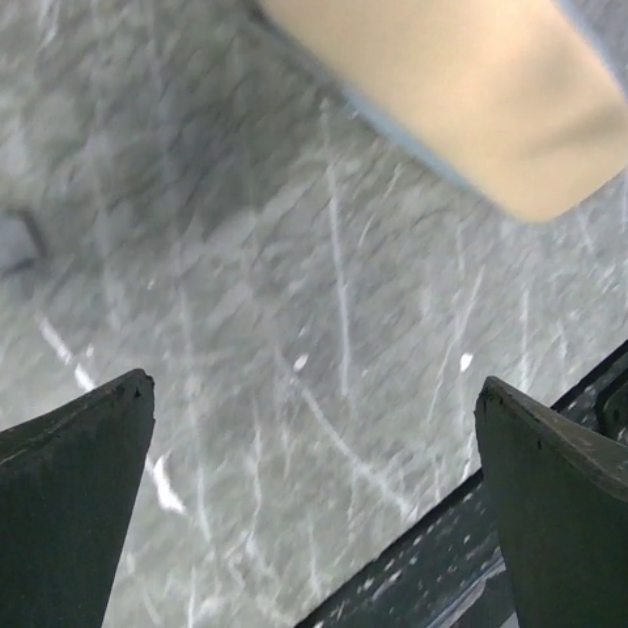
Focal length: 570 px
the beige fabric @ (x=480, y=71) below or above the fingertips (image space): above
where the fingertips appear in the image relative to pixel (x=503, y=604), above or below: above
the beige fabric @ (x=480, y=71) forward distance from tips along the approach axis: 12 centimetres
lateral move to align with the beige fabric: 6 centimetres right
